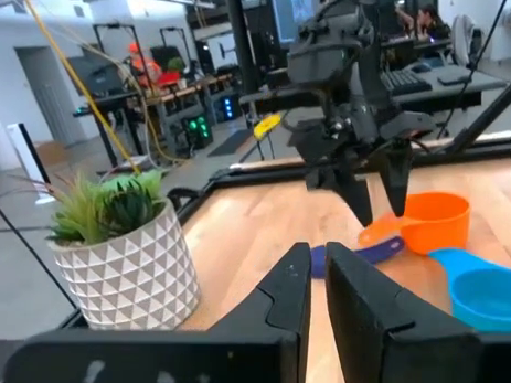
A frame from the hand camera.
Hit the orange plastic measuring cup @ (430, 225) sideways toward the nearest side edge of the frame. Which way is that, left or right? right
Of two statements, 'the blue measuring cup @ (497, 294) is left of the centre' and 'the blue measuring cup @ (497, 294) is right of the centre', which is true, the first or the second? the second
